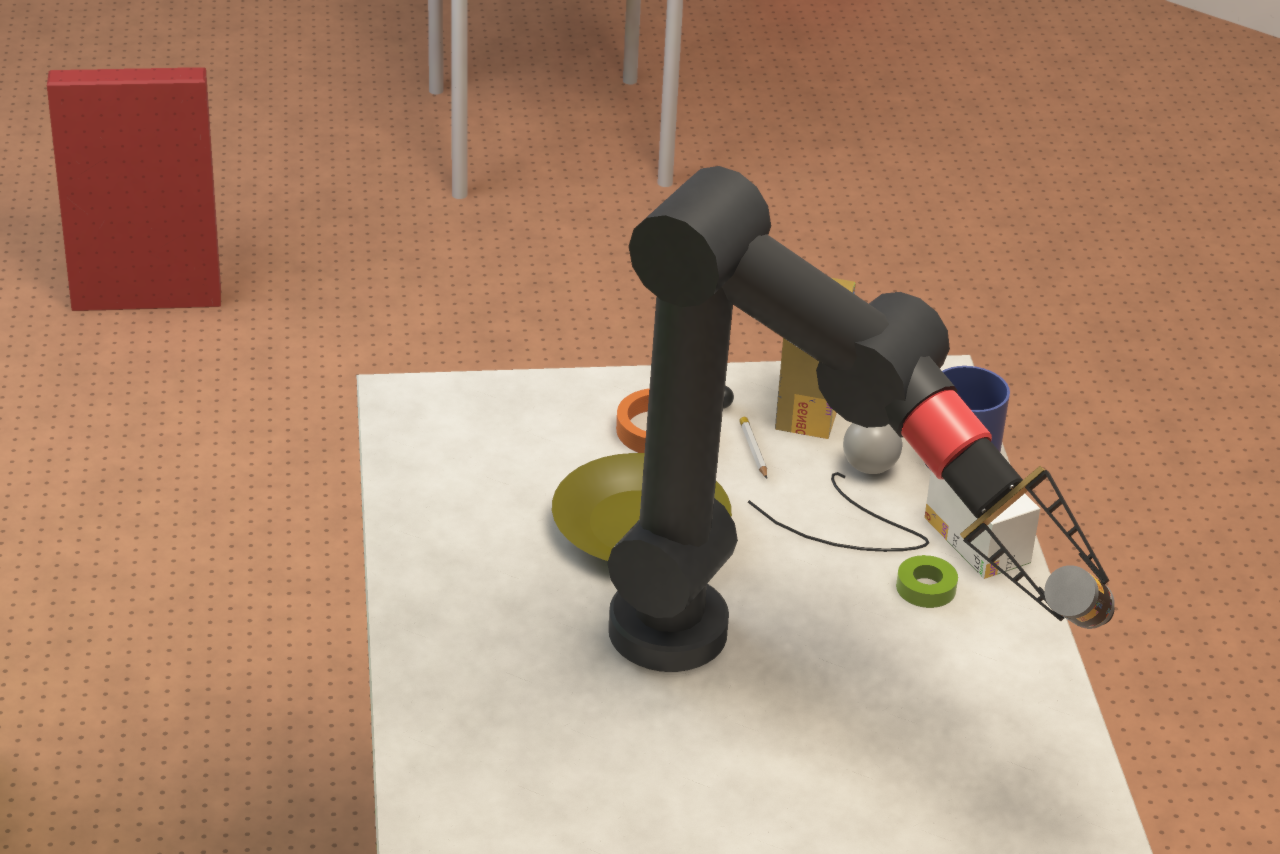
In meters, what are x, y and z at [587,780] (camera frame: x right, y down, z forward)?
(-0.051, 0.344, 2.513)

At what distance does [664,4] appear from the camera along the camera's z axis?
5.308m

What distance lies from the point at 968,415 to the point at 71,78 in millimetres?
2122

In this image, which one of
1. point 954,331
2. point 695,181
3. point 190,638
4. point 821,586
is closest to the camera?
point 695,181

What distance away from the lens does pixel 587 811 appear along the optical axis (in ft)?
8.136

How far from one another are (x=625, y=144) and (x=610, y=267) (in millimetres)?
420

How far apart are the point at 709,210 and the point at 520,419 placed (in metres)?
0.688

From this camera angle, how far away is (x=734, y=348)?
14.245ft

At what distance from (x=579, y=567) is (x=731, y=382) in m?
0.387

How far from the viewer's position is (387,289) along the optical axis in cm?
443.9

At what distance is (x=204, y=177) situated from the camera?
13.833 feet

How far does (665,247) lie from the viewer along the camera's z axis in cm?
234.7

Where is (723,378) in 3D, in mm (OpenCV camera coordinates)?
(80, -46, 2467)

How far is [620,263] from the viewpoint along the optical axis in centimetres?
453.4

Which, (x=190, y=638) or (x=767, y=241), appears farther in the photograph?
(x=190, y=638)

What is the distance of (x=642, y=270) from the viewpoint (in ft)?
7.795

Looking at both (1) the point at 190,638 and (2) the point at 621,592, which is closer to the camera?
(2) the point at 621,592
